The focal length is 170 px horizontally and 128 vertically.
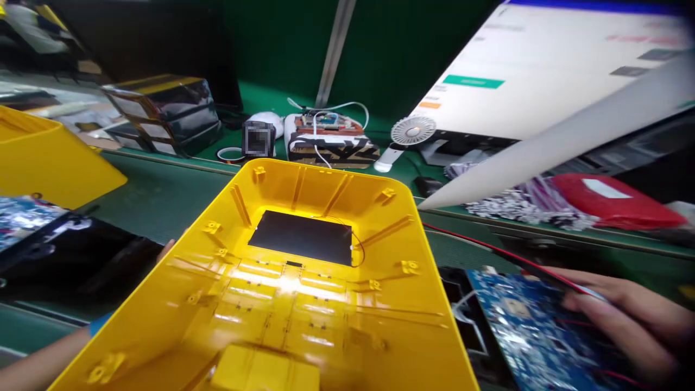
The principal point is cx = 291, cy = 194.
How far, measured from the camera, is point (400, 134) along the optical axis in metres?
0.426

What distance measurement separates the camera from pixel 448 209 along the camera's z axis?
0.428 metres

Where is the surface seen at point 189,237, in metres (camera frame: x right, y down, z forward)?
(-0.101, 0.057, 0.169)

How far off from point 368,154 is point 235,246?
0.438 meters

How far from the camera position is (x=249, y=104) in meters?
0.687

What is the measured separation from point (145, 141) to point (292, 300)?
23.69 inches

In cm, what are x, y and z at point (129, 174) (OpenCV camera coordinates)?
(-42.1, -6.6, 44.5)

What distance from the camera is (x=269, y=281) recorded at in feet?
0.914

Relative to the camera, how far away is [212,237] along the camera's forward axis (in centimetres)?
20.2

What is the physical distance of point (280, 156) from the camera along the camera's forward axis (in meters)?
0.650

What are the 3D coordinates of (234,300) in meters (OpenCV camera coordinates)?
(-0.084, 0.211, 0.255)

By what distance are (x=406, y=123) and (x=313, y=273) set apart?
0.469 metres

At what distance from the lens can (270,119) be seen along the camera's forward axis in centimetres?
54.6

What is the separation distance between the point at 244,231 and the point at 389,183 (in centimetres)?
28.3

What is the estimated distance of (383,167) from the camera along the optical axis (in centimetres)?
51.8

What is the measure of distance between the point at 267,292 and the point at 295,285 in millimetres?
47

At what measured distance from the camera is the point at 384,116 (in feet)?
3.871

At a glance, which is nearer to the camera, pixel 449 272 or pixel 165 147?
pixel 449 272

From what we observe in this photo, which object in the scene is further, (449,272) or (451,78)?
(451,78)

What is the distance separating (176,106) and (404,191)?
523mm
